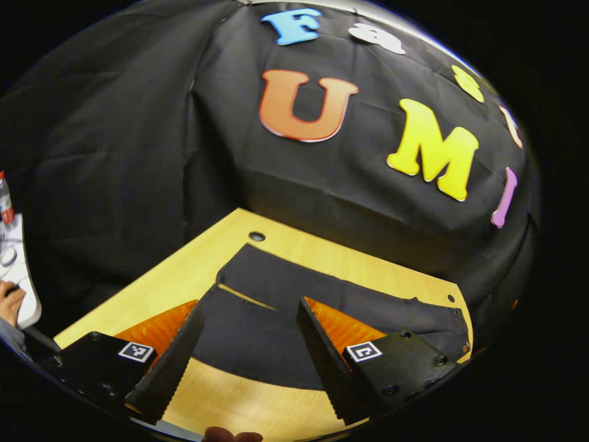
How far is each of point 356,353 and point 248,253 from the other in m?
0.424

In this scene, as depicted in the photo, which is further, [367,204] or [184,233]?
[184,233]

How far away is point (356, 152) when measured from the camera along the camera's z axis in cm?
55.6

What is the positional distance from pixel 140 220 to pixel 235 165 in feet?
1.494

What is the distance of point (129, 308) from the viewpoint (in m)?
0.212

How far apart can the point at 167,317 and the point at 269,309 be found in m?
0.271

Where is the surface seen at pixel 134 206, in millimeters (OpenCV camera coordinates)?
(-591, -68, 552)

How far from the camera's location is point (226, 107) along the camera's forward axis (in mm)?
547

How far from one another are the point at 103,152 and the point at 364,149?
2.761 feet

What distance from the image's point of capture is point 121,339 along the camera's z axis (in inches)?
1.92

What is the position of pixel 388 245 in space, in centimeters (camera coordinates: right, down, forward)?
(35.3, 9.7, 67.0)

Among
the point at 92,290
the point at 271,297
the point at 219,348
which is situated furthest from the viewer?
the point at 92,290

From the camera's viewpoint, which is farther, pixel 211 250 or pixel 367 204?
pixel 367 204

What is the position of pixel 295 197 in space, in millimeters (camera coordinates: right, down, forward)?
(5, -88, 657)

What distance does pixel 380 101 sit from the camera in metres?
0.474

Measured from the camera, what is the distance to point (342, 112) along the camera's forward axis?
512mm

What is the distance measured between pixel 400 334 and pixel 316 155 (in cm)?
58.9

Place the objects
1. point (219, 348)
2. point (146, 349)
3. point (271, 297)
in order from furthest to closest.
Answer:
point (271, 297) → point (219, 348) → point (146, 349)

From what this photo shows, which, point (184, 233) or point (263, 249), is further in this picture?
point (184, 233)

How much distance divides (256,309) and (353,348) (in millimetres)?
293

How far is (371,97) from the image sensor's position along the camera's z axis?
473 mm

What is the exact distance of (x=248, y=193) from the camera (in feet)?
2.264

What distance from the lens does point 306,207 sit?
0.668 m
